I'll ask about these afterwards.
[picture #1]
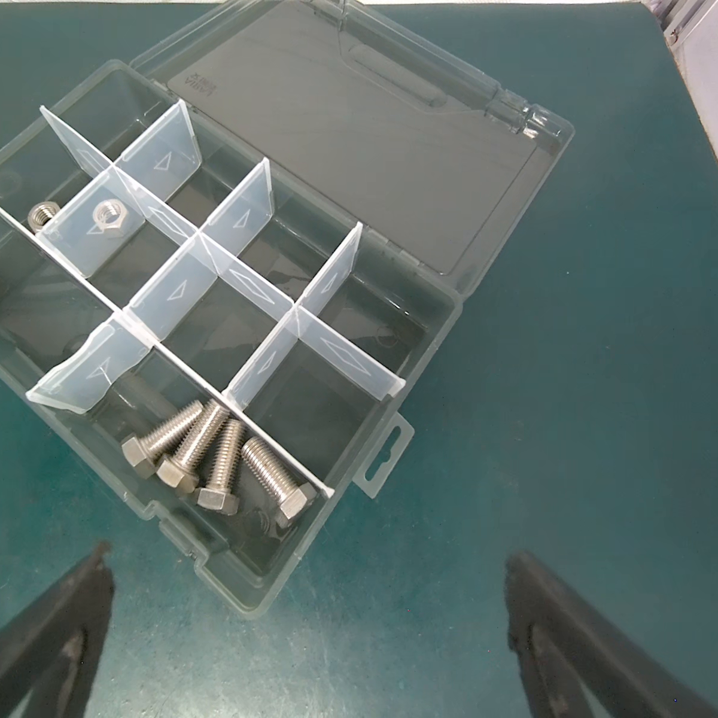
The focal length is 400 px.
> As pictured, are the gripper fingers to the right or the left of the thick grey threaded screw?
right
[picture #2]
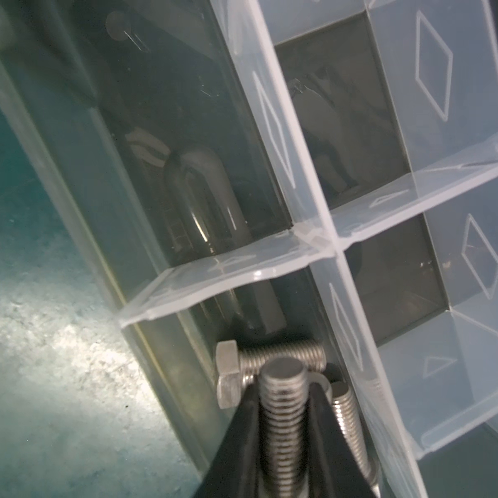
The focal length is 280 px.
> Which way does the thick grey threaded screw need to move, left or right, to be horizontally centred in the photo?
left
